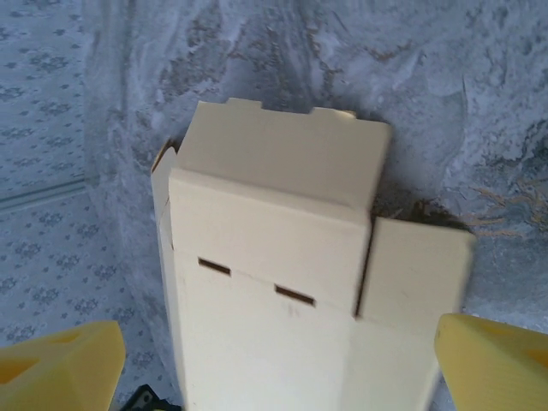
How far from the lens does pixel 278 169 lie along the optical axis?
143mm

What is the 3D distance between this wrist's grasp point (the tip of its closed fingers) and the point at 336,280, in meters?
0.052

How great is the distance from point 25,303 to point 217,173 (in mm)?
810

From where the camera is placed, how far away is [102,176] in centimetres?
62.3

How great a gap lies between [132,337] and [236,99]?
75.9 cm

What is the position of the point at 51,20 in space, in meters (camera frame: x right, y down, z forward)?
(-0.294, -0.245, 0.436)

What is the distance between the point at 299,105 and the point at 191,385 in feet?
0.658

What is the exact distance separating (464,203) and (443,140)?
24 mm

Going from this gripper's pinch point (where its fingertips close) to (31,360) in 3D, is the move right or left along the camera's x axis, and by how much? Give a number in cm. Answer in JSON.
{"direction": "left", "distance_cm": 5.3}

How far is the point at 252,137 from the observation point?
0.153m

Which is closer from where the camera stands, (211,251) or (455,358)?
(455,358)

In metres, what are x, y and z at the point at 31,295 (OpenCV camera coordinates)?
(-0.543, 0.200, 0.737)

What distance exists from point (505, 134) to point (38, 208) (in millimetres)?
955

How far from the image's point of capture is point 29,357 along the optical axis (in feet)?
0.233

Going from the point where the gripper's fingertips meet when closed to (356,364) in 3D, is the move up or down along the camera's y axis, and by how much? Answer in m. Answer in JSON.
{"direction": "down", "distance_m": 0.038}

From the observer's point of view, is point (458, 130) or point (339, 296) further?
point (339, 296)

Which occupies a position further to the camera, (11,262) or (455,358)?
(11,262)

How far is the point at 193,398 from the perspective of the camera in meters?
0.240

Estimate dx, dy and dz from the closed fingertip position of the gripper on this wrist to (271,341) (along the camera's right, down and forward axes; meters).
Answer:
(-0.003, 0.035, 0.080)

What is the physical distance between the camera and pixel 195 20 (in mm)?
219

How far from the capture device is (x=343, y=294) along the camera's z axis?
0.140 meters

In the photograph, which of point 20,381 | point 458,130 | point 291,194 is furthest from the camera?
point 291,194

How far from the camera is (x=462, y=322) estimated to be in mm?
83

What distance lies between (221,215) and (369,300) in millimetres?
75

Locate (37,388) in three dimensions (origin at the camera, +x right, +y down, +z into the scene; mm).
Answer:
(-45, 34, 62)

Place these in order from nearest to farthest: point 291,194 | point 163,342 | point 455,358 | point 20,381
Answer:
point 20,381
point 455,358
point 291,194
point 163,342

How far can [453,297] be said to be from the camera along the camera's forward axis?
0.408ft
